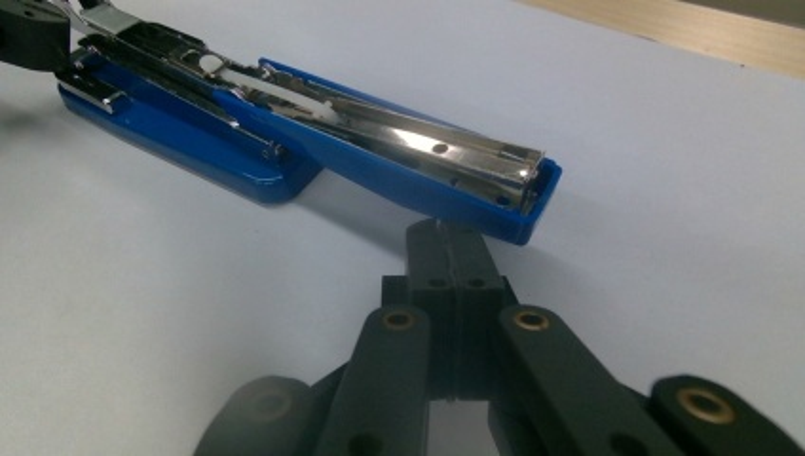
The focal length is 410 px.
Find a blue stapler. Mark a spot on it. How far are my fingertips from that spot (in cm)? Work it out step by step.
Where the fingertips would meet: pixel (434, 251), depth: about 11.2 cm
Blue stapler: pixel (259, 124), depth: about 13.9 cm
Ahead = object depth - fingertip depth = 13.9 - 11.2 = 2.7 cm
Right of the fingertips: about -5.7 cm
Down from the fingertips: about -4.1 cm
Straight-line distance = sqrt(ahead^2 + right^2 + down^2) = sqrt(2.7^2 + (-5.7)^2 + (-4.1)^2) = 7.5 cm
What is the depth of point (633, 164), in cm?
15.9
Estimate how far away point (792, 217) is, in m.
0.143
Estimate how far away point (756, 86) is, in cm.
18.6
